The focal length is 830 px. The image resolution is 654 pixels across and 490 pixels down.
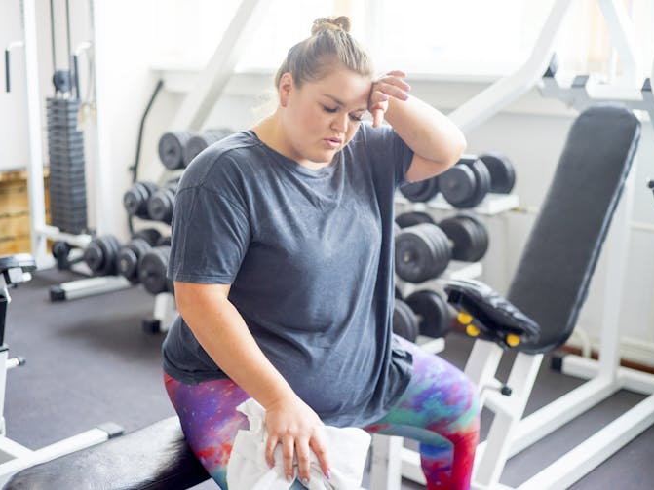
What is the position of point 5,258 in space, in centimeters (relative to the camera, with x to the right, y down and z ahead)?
(-87, 4, 225)

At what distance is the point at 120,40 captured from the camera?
4468 mm

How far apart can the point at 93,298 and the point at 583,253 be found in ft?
8.53

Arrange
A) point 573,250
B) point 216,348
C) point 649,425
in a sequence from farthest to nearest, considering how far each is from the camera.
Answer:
1. point 649,425
2. point 573,250
3. point 216,348

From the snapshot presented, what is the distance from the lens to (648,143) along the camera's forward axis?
305 cm

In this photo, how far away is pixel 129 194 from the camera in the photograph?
3715mm

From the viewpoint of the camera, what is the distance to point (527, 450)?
251 centimetres

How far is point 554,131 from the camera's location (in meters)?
3.32

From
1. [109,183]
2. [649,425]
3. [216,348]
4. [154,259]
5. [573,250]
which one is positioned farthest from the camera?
[109,183]

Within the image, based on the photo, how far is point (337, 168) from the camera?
4.82 feet

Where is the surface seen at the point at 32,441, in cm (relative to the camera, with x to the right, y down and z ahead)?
(-88, 59, 251)

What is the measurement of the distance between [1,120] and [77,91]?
821 mm

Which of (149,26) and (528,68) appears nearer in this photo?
(528,68)

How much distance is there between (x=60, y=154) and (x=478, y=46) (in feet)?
6.81

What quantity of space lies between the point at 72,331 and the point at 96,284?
0.60 metres

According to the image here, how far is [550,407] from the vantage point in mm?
2732

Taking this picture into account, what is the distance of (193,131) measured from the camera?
12.9 ft

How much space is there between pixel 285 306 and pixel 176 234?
8.3 inches

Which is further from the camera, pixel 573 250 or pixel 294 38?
pixel 294 38

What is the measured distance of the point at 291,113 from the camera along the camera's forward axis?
1347mm

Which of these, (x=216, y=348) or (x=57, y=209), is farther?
(x=57, y=209)

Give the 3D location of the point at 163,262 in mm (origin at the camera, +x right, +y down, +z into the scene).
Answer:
(-659, 71, 3356)

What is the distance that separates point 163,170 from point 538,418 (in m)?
2.14
